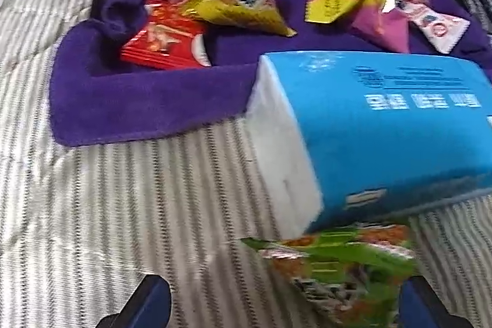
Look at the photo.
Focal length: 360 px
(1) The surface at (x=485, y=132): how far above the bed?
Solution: Around 5.9 cm.
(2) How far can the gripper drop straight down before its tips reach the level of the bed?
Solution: Around 4.0 cm.
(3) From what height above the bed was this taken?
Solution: Around 16.8 cm.
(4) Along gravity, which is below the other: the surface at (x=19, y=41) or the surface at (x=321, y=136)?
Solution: The surface at (x=19, y=41).
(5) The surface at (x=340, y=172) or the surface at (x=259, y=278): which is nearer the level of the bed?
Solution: The surface at (x=259, y=278).
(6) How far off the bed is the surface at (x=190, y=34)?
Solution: Around 2.8 cm.
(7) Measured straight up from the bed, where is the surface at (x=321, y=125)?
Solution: Around 5.8 cm.
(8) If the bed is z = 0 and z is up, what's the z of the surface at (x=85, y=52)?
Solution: Around 3.9 cm.
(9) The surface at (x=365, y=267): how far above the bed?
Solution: Around 4.4 cm.
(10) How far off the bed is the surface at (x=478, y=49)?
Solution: Around 3.1 cm.
